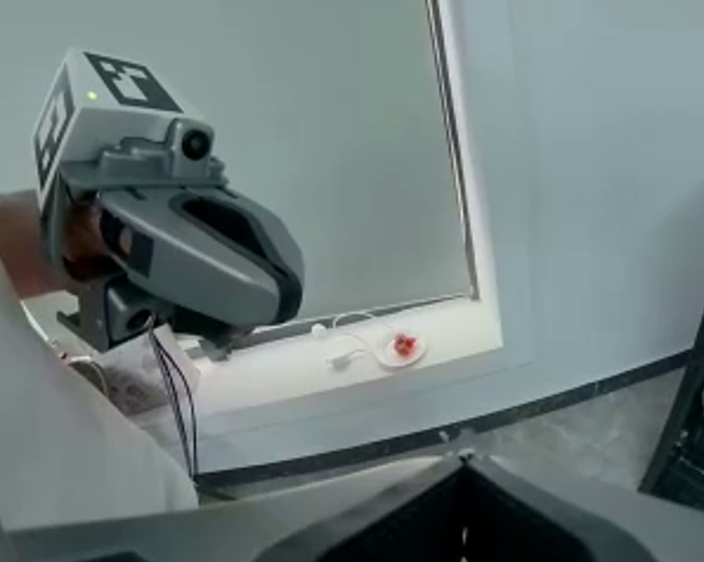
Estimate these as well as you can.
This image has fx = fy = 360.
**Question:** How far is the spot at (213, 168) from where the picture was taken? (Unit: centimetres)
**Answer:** The depth is 21.9 cm.

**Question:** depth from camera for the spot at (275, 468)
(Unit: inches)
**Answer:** That's 47.2 in.

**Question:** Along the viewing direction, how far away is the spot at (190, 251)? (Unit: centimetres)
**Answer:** I'd estimate 15.0 cm.

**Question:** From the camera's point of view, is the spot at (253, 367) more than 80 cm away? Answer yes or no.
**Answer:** Yes.

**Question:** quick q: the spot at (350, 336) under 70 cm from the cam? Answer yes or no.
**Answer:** No.

